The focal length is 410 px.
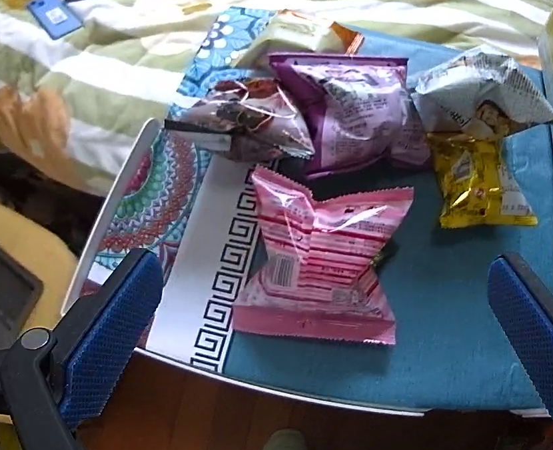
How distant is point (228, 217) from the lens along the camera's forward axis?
0.358m

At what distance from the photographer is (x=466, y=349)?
0.295 metres

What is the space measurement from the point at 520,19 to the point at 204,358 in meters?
0.881

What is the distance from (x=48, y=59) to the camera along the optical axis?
0.706m

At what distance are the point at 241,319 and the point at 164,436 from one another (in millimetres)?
884

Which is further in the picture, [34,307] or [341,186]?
[34,307]

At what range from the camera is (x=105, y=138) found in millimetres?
680

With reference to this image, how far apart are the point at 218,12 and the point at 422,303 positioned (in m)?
0.685

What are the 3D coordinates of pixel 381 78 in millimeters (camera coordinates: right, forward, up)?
(88, 323, 123)

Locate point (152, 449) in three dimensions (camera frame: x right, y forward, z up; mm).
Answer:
(-341, 956, -614)

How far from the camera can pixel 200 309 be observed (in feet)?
1.066

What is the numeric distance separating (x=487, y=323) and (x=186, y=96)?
1.199 ft

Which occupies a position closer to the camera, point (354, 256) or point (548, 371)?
point (548, 371)

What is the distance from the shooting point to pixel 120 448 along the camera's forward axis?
0.954 metres

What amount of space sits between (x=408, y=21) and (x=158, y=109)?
1.624 feet

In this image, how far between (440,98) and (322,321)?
0.188 meters

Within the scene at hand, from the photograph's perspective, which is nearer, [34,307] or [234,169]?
[234,169]

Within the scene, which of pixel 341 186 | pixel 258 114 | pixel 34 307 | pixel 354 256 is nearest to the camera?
pixel 354 256

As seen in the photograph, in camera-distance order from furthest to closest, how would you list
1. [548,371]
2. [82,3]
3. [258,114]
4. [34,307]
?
1. [82,3]
2. [34,307]
3. [258,114]
4. [548,371]

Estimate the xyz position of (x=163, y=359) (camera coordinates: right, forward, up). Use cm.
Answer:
(-9.0, 30.7, -10.9)

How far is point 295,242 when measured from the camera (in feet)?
0.889

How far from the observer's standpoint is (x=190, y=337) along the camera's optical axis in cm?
31.5

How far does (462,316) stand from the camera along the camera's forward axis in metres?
0.308
